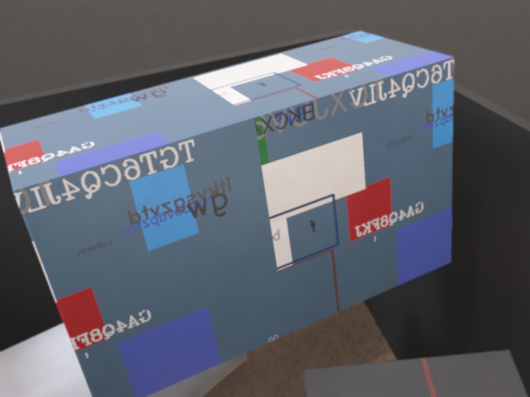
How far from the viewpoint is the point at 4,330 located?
1.238 ft

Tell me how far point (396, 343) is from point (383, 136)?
246 millimetres

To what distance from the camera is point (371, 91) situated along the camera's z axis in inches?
8.71

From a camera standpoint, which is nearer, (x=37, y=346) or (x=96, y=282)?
(x=96, y=282)

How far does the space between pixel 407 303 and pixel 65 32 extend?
12.479ft

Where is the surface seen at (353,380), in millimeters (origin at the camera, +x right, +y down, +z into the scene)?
(33, 69, 229)

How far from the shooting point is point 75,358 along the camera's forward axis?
0.883 feet

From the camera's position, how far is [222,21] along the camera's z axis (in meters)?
3.887

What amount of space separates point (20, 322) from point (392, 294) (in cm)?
24.7

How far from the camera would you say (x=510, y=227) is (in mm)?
297

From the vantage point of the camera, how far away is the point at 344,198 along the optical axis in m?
0.235

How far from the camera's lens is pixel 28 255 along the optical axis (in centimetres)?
35.8

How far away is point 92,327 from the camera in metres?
0.209

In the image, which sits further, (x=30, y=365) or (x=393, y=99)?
(x=30, y=365)

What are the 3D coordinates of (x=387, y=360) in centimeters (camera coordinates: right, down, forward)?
(6.2, 8.2, 30.5)

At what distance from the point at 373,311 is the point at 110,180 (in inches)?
12.10

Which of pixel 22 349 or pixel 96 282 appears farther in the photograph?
pixel 22 349
